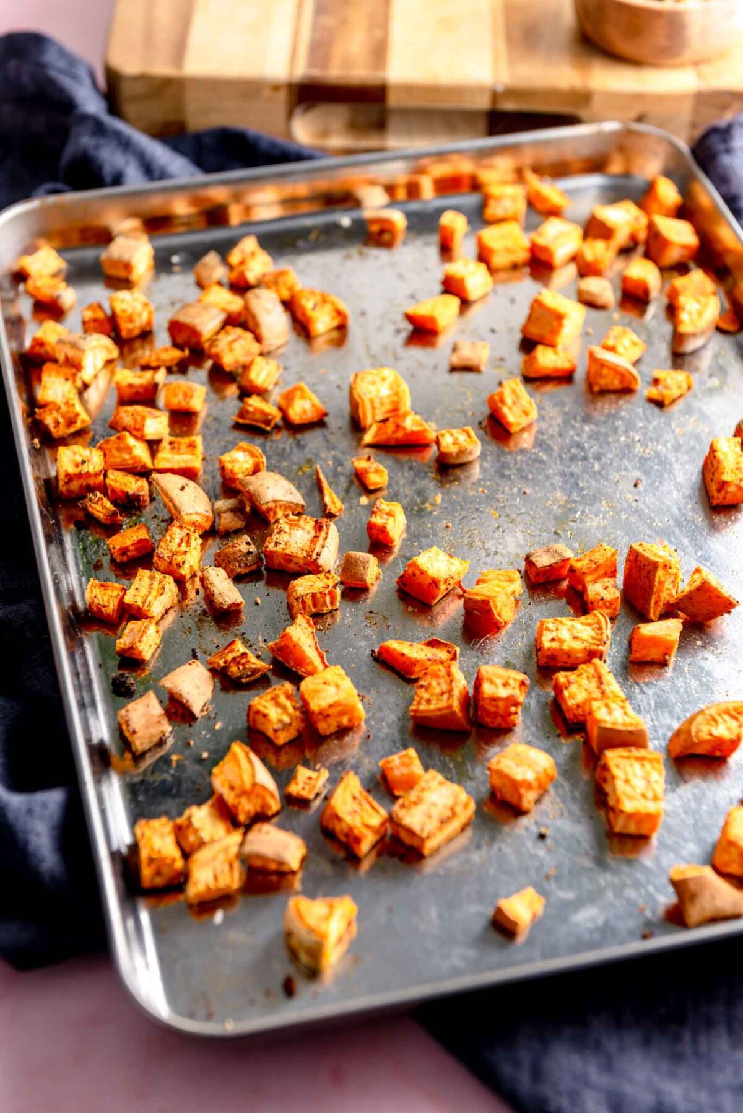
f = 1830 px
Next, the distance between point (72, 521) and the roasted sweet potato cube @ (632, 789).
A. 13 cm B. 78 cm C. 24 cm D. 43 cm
C
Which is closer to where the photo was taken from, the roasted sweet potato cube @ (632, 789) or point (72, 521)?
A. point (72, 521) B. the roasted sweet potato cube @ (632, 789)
B
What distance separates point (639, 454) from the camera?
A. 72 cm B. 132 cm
A
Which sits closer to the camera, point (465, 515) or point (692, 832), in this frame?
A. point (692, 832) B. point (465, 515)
A
